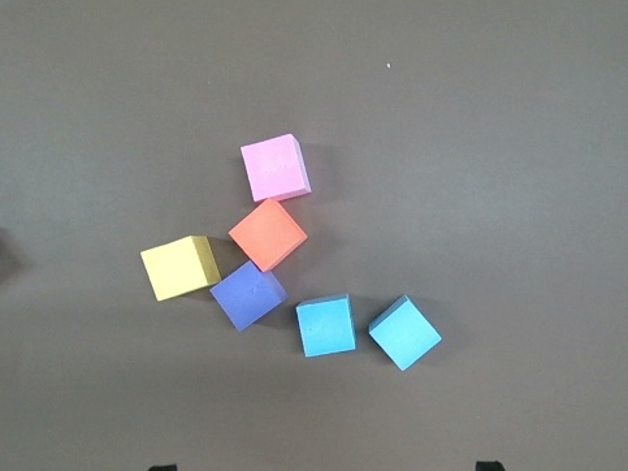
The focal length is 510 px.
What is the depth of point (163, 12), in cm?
60.1
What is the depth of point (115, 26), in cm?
60.4
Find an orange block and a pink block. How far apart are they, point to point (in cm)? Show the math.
Orange block: pixel (267, 234), depth ≈ 57.1 cm
Pink block: pixel (274, 165), depth ≈ 56.2 cm
Gap across the image ≈ 7.7 cm
Depth gap = 57.1 - 56.2 = 0.9 cm
Total distance = √(gap across the image² + depth gap²) = √(7.7² + 0.9²) = 7.8 cm
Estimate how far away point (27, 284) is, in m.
0.641
